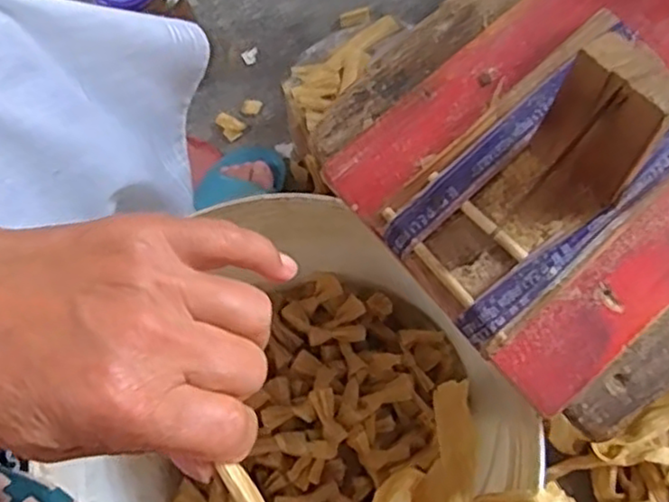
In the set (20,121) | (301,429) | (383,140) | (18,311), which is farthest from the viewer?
(301,429)

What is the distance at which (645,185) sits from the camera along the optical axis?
312 mm

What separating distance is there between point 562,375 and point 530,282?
0.167 ft

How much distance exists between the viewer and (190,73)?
0.591m

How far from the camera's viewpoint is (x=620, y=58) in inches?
9.95

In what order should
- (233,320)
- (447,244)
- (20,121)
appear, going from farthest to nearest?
(20,121)
(447,244)
(233,320)

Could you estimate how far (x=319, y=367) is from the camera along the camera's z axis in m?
0.607

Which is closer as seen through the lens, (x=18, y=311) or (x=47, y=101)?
(x=18, y=311)

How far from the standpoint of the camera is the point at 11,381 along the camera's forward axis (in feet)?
0.721

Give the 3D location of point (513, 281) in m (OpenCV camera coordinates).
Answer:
(0.082, 0.014, 0.304)

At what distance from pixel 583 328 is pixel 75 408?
0.226m

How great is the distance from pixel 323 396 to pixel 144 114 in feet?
0.905

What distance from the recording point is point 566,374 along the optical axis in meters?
0.317

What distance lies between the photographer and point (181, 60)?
57.0 centimetres

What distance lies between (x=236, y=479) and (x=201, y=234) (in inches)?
3.58

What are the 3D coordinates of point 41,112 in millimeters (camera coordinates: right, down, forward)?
(-175, -83, 423)

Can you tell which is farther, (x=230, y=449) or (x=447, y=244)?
(x=447, y=244)

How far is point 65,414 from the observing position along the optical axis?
0.719ft

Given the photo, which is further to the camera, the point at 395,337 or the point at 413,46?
the point at 395,337

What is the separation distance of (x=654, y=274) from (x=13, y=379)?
10.95 inches

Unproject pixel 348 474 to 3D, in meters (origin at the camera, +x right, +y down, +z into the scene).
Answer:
(0.013, 0.191, 0.581)

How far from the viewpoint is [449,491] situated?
411 millimetres

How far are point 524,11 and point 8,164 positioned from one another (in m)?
0.306
